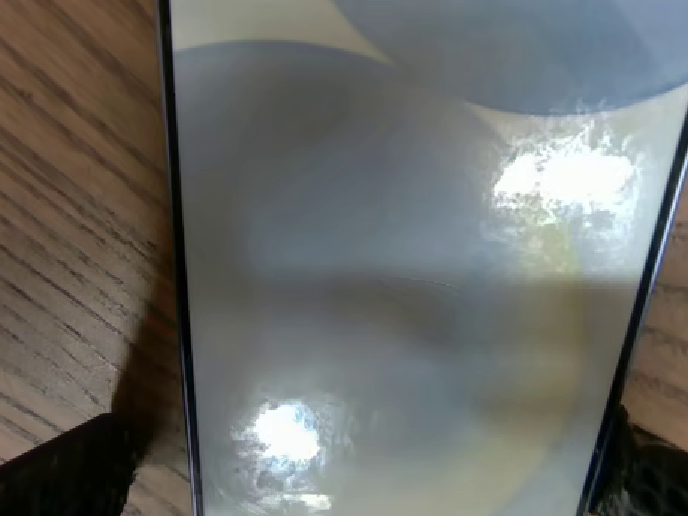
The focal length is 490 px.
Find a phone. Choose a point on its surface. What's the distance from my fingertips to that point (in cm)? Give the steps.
Where the fingertips would meet: pixel (364, 442), depth ≈ 9.5 cm
Phone: pixel (428, 255), depth ≈ 8.1 cm
Forward = object depth − fingertip depth = 8.1 − 9.5 = -1.4 cm
Right of the fingertips ≈ 1.1 cm
Down from the fingertips ≈ -3.6 cm
Straight-line distance = √(forward² + right² + down²) = √((-1.4)² + 1.1² + (-3.6)²) = 4.0 cm
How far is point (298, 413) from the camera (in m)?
0.091
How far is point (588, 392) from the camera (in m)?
0.090
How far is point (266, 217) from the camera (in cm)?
7.9
